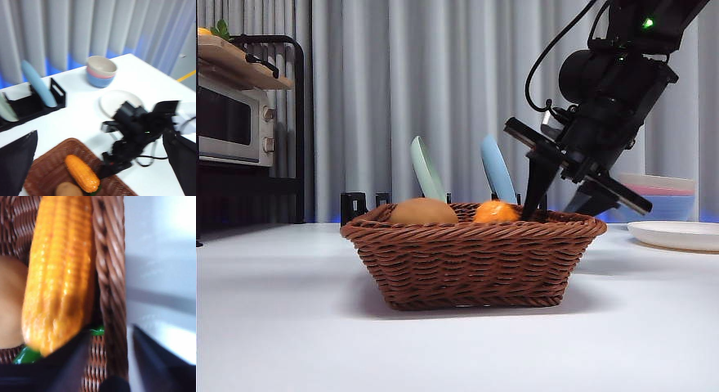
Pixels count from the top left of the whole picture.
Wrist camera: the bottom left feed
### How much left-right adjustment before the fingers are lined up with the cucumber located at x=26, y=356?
Compared with the fingertips, the cucumber located at x=26, y=356 sits off to the side by 7.4 cm left.

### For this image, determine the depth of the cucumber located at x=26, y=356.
Looking through the camera, the cucumber located at x=26, y=356 is about 15.8 cm away.

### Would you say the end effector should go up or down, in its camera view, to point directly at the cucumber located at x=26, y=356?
For the jaws to point directly at the cucumber located at x=26, y=356, the camera frame direction is down.

